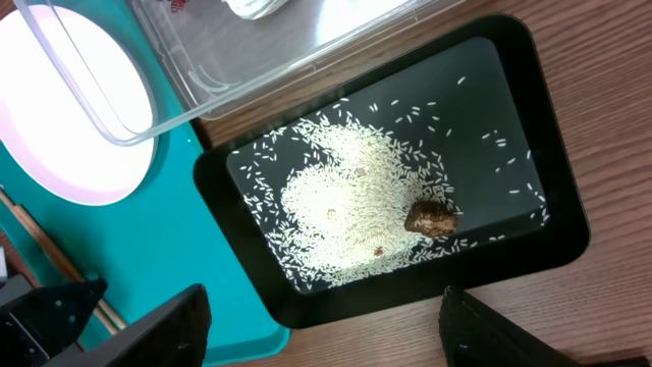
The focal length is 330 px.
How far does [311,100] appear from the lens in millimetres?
279

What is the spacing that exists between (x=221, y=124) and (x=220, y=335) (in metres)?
0.255

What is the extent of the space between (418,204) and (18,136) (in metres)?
0.419

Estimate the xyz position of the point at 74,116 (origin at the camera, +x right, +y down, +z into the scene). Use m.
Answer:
(-0.253, -0.067, 0.333)

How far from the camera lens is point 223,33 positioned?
27.8 centimetres

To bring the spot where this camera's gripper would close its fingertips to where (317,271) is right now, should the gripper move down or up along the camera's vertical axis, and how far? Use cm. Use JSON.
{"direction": "down", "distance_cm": 5.5}

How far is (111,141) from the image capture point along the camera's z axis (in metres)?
0.214

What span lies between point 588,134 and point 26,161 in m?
0.534

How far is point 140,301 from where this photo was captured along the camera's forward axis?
40.5 centimetres

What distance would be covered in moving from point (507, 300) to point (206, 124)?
0.323 metres

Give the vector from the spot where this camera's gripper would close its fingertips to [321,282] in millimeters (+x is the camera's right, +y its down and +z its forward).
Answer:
(-2, 68, 242)

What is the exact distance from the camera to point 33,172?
1.179ft

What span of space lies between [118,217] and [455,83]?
370 mm

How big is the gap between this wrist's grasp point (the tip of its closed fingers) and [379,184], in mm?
203

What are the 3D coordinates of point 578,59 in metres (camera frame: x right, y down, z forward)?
(0.181, -0.087, 0.232)

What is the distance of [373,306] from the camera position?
308 millimetres

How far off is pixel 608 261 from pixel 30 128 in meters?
0.567

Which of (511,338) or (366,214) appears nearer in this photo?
(511,338)

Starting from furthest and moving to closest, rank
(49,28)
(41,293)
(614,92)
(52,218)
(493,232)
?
(52,218)
(41,293)
(493,232)
(614,92)
(49,28)

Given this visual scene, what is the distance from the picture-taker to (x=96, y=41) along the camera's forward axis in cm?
29.9

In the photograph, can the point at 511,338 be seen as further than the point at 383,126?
No

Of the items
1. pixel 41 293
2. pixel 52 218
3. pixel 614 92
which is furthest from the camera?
pixel 52 218

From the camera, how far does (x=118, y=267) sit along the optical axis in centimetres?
39.3

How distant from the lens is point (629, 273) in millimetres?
271

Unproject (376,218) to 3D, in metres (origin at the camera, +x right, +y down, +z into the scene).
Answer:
(0.048, 0.033, 0.300)

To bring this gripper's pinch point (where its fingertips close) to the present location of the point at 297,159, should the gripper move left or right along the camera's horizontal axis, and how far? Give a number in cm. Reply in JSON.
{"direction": "left", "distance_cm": 2.3}
